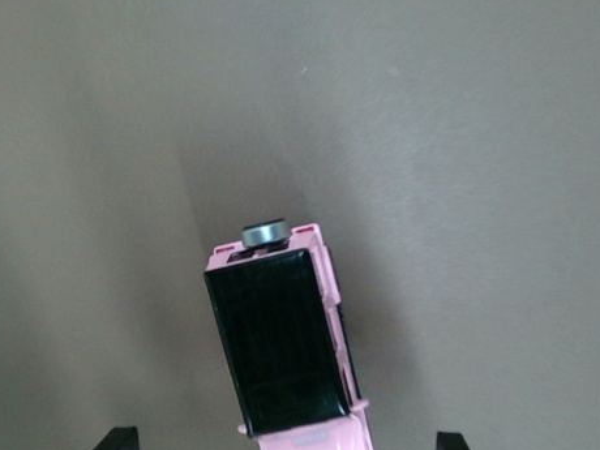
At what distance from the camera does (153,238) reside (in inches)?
9.83

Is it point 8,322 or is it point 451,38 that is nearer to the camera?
point 451,38

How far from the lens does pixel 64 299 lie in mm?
254

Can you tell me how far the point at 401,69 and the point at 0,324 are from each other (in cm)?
23.3

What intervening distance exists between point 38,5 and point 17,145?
0.216 feet

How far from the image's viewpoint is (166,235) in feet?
0.82

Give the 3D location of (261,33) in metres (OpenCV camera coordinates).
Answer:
(-0.018, -0.089, 0.242)

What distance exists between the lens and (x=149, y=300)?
0.824 feet

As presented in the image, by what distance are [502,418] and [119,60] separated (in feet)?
0.84

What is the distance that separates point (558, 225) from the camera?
0.774ft

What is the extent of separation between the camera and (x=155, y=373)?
0.25 metres

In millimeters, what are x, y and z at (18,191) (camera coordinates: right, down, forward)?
(-137, -16, 253)

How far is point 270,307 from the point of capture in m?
0.18

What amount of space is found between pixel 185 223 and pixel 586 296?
0.650 ft

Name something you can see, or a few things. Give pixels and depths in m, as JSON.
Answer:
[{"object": "toy", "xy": [292, 369], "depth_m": 0.178}]

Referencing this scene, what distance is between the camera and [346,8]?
0.24 meters
